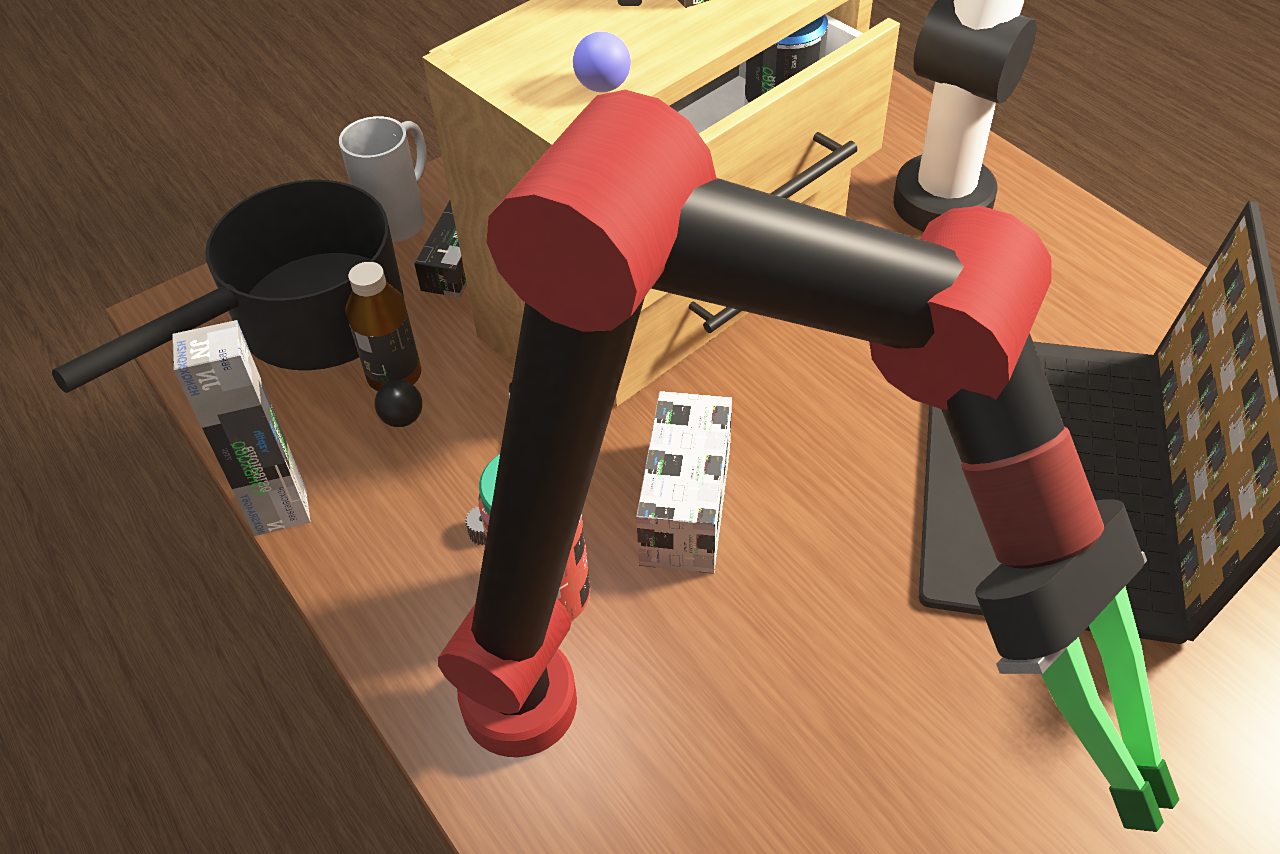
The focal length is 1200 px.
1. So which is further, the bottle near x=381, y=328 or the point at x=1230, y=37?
the point at x=1230, y=37
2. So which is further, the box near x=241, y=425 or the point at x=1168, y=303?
the point at x=1168, y=303
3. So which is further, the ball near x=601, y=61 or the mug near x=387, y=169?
the mug
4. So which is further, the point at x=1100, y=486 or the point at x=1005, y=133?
the point at x=1005, y=133
